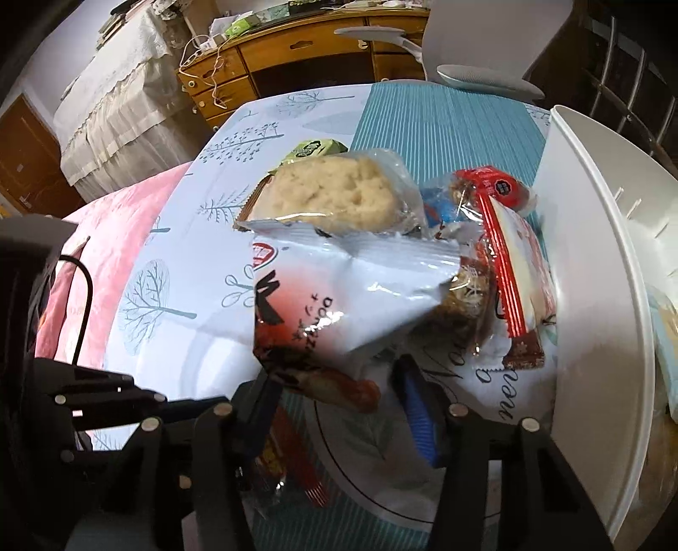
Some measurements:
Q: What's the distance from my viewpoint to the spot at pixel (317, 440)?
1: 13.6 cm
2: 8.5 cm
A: 1
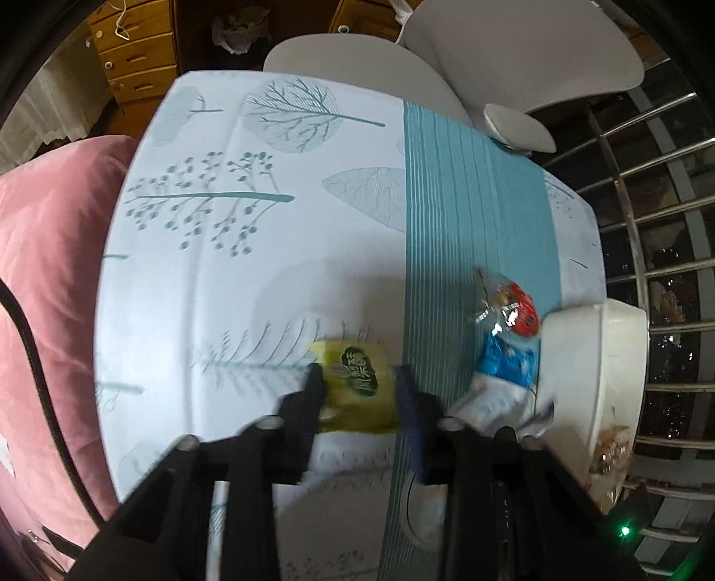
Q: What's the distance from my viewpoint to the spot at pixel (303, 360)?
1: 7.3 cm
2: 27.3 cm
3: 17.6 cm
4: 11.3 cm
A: 3
